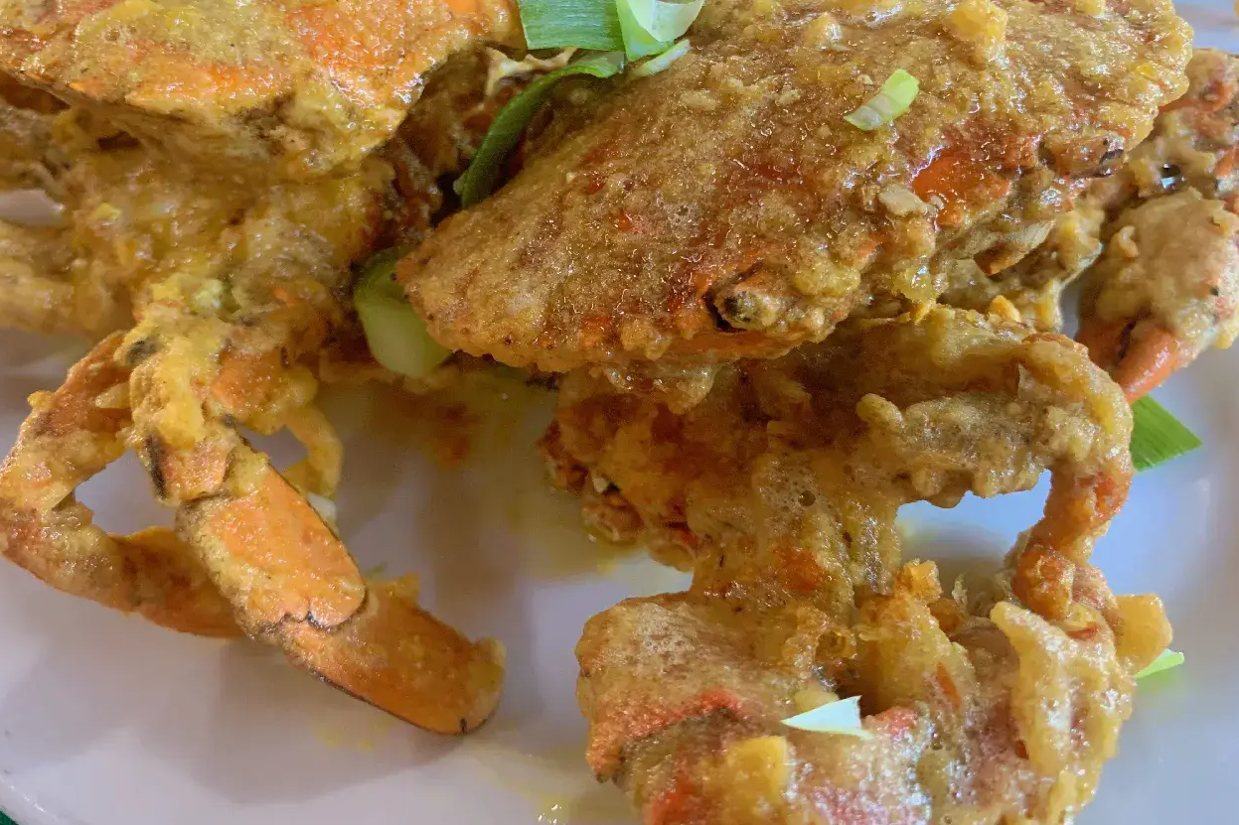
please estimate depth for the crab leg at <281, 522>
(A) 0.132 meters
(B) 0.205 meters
(B) 0.205 meters
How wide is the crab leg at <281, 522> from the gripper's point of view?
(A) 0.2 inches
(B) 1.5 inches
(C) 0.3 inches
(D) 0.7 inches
(D) 0.7 inches
